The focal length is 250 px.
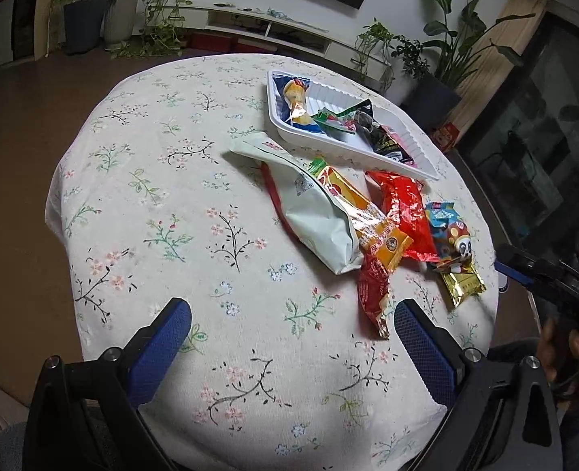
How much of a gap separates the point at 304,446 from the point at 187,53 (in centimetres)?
231.4

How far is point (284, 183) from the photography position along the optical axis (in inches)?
8.73

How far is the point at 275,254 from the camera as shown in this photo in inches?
7.84

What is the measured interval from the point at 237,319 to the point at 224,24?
2.320 m

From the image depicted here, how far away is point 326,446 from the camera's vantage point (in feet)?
0.398

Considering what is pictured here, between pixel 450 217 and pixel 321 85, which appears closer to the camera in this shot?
pixel 450 217

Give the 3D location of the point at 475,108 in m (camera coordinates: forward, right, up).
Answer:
(1.908, 2.034, 1.385)

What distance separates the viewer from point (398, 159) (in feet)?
1.083

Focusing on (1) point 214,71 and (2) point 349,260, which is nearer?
(2) point 349,260

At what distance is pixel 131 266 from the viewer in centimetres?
15.1

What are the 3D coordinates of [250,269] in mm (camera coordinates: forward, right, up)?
(184, -29, -25)

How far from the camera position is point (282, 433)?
0.121 metres

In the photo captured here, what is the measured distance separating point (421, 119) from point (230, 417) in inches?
107.71

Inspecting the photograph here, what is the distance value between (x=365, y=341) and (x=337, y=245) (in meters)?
0.079

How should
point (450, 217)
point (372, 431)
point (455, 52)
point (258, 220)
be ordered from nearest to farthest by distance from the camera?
point (372, 431) → point (258, 220) → point (450, 217) → point (455, 52)

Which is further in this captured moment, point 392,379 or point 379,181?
point 379,181

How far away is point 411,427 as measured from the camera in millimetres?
141

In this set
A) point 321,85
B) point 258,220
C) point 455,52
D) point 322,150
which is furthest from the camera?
point 455,52

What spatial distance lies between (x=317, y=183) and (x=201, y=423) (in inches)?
7.69

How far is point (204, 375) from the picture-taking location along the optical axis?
13.0cm

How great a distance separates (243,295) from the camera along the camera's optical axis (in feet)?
0.560

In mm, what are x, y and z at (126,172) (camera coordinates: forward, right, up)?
(190, -150, 57)

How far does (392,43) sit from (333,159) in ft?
7.773
